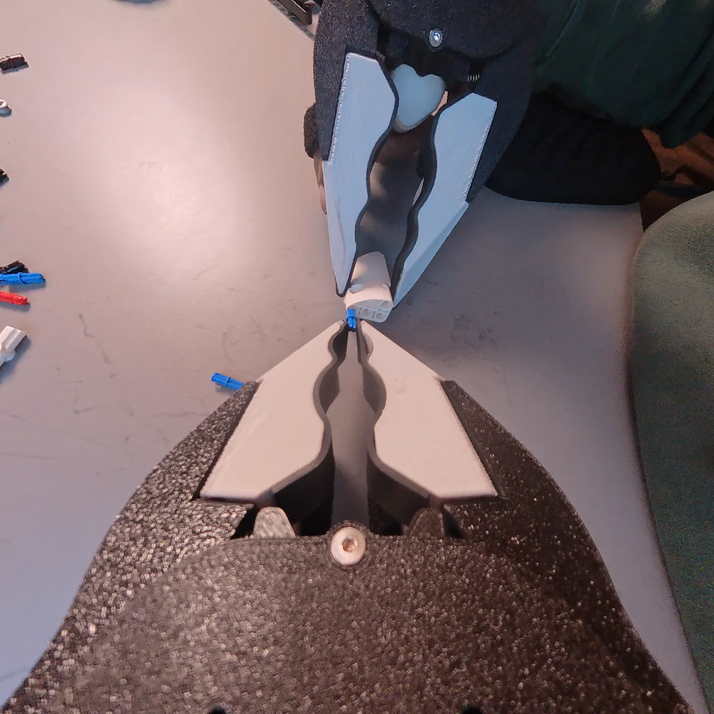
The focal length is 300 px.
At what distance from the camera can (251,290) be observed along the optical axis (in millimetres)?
179

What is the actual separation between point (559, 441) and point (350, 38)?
0.746ft

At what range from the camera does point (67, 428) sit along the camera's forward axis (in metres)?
0.140

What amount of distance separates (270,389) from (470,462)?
60mm

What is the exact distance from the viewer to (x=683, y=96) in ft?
0.763

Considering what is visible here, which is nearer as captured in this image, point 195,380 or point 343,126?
point 343,126

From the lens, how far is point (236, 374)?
0.530 ft

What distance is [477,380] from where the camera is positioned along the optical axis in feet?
0.605

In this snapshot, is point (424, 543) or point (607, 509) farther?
point (607, 509)

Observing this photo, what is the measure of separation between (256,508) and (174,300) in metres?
0.149

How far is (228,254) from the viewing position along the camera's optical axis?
0.185 meters

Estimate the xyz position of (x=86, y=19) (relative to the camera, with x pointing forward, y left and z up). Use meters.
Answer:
(0.231, 0.209, 0.260)

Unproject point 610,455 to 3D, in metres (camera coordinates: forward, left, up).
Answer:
(0.182, -0.154, -0.060)

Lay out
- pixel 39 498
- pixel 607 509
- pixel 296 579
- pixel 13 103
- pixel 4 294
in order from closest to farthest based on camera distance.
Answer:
pixel 296 579 < pixel 39 498 < pixel 4 294 < pixel 607 509 < pixel 13 103

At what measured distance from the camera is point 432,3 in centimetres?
11.8

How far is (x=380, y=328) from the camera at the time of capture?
7.30 inches

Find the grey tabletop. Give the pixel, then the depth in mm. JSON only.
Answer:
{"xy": [154, 193], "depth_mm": 190}

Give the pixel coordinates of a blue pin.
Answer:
(350,319)

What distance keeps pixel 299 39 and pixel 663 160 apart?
1.208ft
